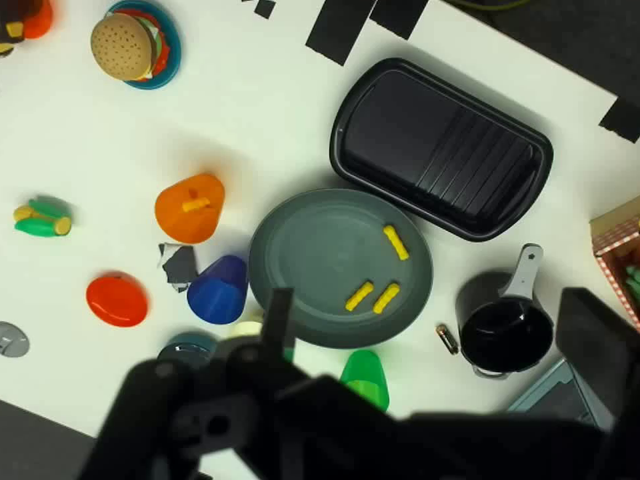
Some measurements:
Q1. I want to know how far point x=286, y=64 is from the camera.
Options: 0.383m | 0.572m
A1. 0.572m

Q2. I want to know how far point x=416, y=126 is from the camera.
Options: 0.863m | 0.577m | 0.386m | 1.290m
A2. 0.577m

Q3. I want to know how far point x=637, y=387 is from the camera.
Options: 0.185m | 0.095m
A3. 0.095m

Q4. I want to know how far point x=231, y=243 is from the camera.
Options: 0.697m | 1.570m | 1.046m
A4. 0.697m

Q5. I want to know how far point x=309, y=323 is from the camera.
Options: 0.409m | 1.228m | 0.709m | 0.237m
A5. 0.709m

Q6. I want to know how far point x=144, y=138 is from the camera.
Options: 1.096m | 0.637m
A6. 0.637m

